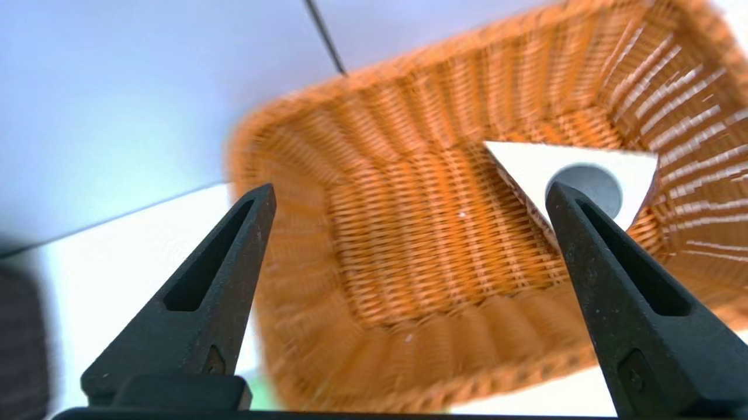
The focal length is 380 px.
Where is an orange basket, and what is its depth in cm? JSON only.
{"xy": [419, 315], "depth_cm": 27.5}
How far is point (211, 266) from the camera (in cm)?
8.9
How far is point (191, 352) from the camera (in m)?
0.065
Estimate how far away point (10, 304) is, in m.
0.304
